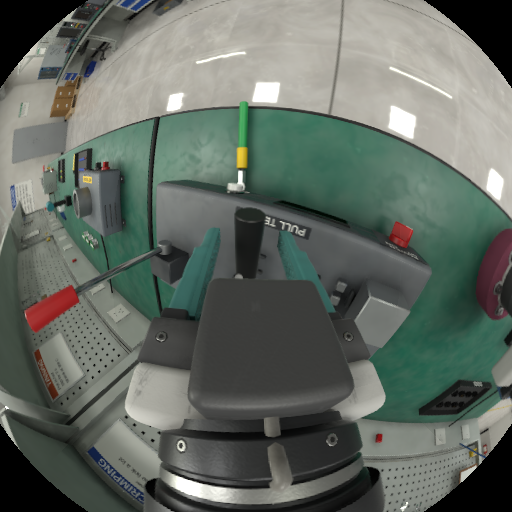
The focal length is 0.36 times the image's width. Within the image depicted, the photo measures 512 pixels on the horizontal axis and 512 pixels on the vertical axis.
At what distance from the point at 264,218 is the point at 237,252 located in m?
0.040

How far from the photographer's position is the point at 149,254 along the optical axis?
22.6cm

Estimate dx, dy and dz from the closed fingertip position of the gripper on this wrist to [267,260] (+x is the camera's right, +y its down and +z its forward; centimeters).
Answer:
(2.0, 2.3, 6.1)

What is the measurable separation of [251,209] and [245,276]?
6.4cm

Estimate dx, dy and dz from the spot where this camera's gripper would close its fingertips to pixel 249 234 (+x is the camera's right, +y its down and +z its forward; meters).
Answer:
(0.001, 0.000, -0.024)

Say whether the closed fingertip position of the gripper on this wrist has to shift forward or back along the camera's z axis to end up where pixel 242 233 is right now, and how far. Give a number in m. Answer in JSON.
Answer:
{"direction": "back", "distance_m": 0.023}

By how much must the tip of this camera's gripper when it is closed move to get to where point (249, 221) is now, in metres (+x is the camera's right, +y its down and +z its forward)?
(0.001, -0.009, -0.031)

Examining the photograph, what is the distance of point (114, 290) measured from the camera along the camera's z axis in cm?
73.5

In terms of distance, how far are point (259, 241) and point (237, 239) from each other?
18mm

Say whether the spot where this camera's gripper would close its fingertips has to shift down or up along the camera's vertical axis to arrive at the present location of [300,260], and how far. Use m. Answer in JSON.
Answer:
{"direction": "down", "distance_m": 0.020}

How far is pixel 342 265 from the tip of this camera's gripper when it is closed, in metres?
0.109

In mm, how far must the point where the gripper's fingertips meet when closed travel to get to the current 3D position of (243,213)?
28

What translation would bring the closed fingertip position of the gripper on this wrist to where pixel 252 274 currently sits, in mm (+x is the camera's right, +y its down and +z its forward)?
(3, 35, 10)

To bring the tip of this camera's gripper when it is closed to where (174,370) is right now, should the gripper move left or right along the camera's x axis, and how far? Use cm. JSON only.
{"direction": "left", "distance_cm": 1.8}

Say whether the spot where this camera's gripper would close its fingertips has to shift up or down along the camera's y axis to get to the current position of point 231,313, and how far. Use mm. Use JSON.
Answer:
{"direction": "down", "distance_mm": 30}

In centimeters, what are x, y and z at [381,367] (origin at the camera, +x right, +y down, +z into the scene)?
(28.9, 25.7, 30.0)

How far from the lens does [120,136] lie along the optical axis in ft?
1.205

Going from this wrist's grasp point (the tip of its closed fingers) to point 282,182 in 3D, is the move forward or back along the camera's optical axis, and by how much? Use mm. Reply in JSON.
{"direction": "forward", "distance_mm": 93}

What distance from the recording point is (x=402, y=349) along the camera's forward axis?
26.6cm

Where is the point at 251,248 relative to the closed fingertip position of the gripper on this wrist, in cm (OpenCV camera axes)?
(0.2, 1.1, -1.4)
